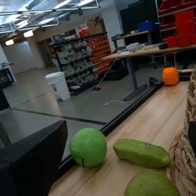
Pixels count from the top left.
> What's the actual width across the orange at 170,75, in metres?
about 0.064m
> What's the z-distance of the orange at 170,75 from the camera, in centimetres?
about 73.0cm
